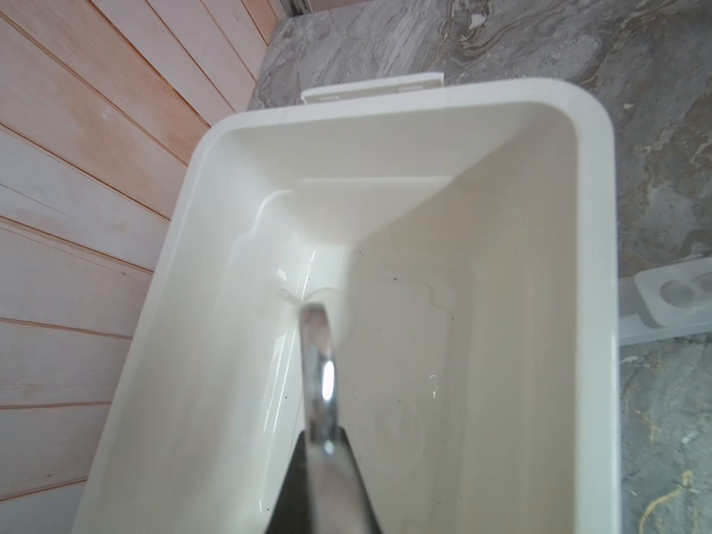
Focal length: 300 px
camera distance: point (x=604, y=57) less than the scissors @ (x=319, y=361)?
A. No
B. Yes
A. No

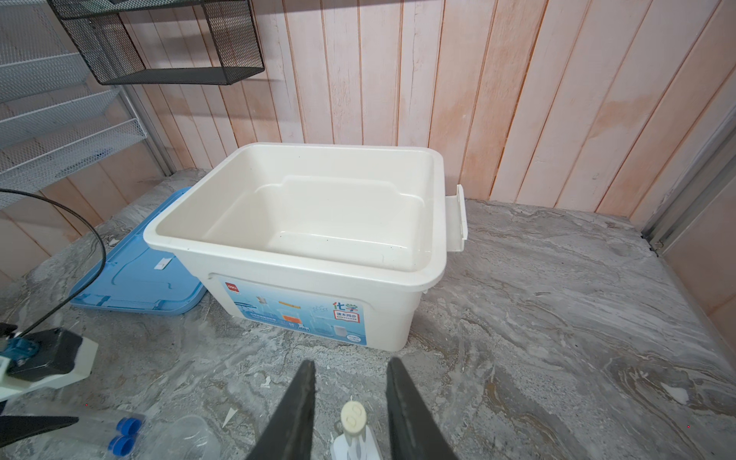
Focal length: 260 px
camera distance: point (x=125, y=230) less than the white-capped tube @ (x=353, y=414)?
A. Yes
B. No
B. No

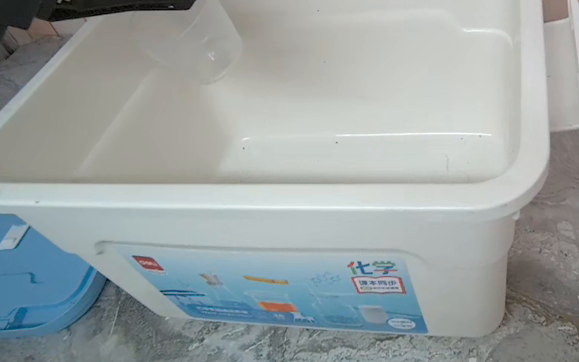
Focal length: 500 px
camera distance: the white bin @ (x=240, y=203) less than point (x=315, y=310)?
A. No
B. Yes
B. Yes

